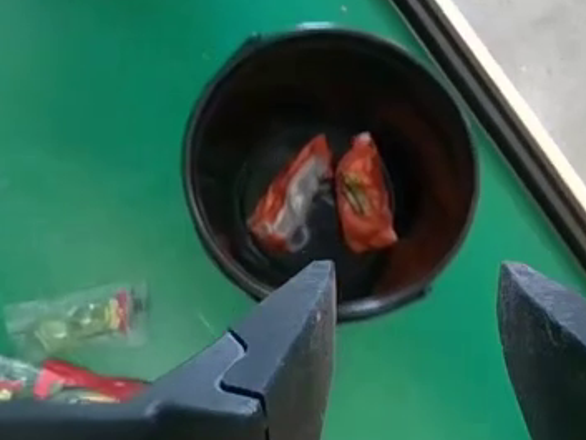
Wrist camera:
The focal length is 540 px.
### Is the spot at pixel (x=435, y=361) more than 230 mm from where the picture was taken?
Yes

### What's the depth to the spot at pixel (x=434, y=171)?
318 mm

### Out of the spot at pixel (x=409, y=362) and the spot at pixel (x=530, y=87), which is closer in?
The spot at pixel (x=409, y=362)

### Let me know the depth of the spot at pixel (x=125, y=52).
390 mm

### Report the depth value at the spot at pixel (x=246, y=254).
347 mm

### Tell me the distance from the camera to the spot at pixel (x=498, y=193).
388 mm

